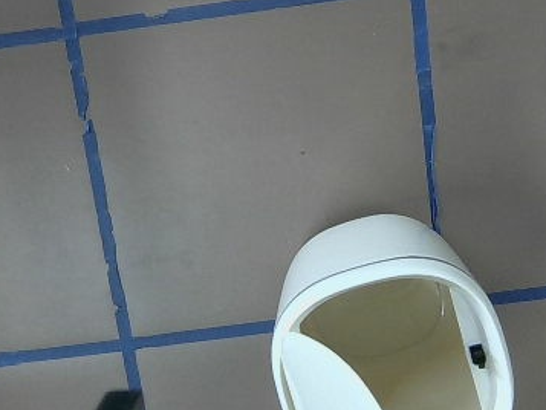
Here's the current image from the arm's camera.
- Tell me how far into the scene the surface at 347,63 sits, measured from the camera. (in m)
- 0.49 meters
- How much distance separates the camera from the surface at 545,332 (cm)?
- 54 centimeters
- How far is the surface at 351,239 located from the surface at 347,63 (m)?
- 0.13 meters
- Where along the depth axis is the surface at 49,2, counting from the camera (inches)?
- 19 inches
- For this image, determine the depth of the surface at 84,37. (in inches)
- 19 inches
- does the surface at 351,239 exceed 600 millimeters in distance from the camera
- No
